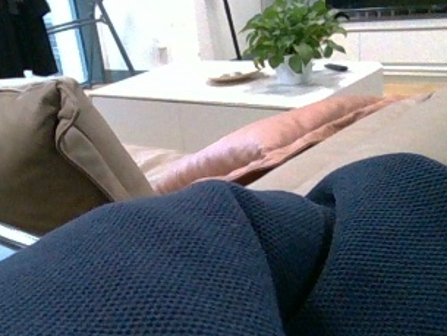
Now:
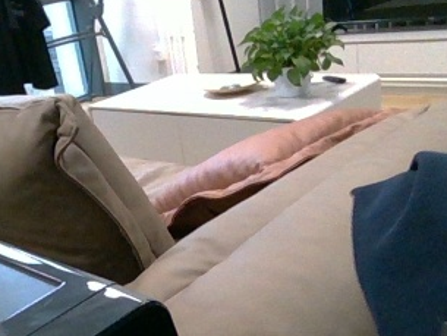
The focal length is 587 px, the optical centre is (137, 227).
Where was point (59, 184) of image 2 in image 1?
[59, 167]
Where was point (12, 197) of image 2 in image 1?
[12, 181]
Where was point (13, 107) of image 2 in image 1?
[14, 90]
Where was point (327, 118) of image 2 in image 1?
[329, 104]
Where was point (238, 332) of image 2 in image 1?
hidden
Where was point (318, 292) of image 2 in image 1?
hidden
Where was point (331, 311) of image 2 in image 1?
hidden
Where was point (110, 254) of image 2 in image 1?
hidden
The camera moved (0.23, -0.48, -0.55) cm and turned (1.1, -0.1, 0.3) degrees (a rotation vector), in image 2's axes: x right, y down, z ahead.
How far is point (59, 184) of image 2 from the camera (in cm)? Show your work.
Same point in image 1: (59, 167)
Lens distortion: small
Corrected for the turn = (59, 167) rotated by (-1.1, 0.1, -0.3) degrees = (60, 179)
Shift in y = 179 - 184 = -5 px, too small to triangulate
Depth ≈ 69.1 cm
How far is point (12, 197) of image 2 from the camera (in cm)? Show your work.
Same point in image 1: (12, 181)
Lens distortion: small
Corrected for the turn = (12, 181) rotated by (-1.1, 0.1, -0.3) degrees = (13, 193)
Shift in y = 193 - 197 = -4 px, too small to triangulate
Depth ≈ 70.9 cm
